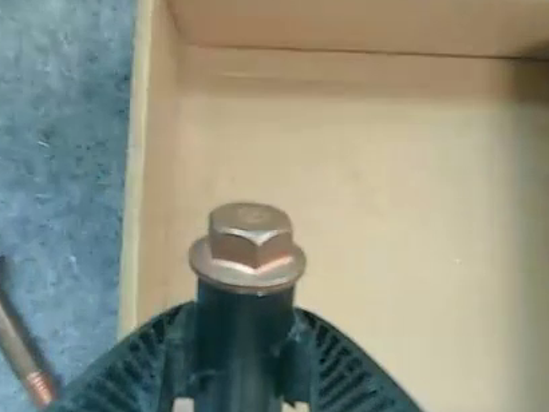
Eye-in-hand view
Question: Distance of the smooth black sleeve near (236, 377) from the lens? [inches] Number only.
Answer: 4.3

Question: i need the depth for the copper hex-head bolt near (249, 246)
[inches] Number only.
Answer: 4.0

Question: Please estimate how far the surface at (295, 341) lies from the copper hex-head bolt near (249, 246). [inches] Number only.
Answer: 0.9

